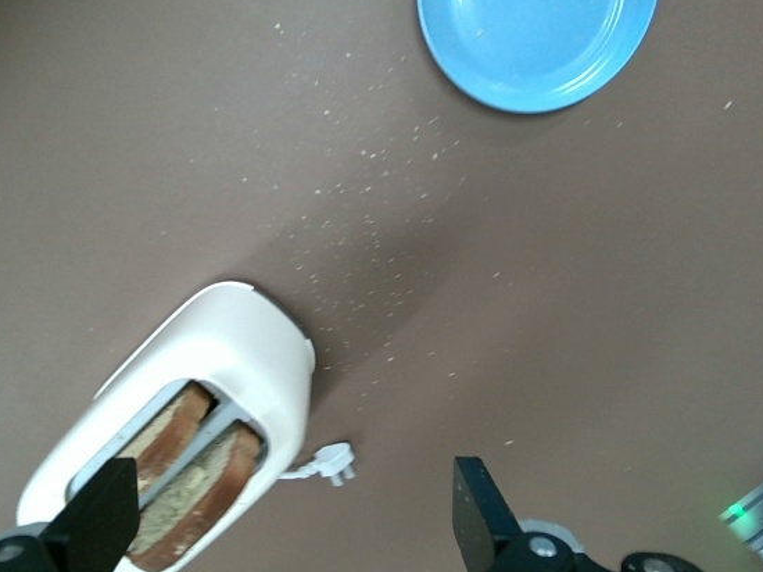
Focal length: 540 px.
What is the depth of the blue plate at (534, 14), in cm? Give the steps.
True size ≈ 19.0 cm
Edge pixels: (421, 20), (649, 20)
Size in pixels = 649 − 421 = 228 px
Distance = focal length × true size ÷ size in pixels = 540 × 19.0 ÷ 228 = 45.0 cm
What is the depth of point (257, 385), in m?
0.36
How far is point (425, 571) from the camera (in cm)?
59.1
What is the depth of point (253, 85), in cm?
47.1
